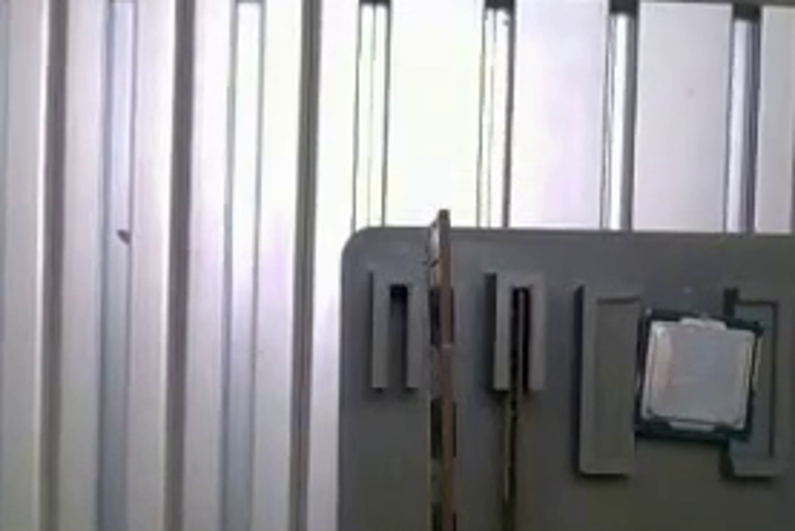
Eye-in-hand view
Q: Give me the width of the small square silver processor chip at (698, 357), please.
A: Probably around 3.4 cm.
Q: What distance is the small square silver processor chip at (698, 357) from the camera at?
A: Its depth is about 34.1 cm.
